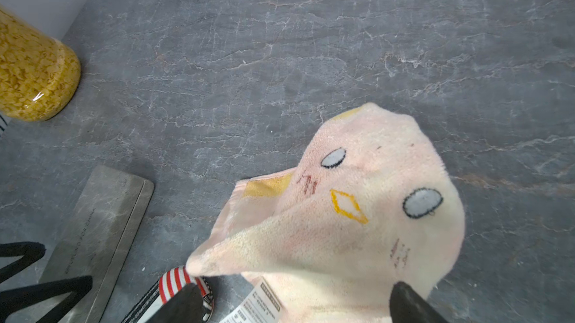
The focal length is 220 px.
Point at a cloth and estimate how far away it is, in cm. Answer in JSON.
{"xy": [349, 223], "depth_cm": 12.1}
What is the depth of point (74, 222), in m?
0.254
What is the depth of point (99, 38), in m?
0.394
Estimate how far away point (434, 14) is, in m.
0.243
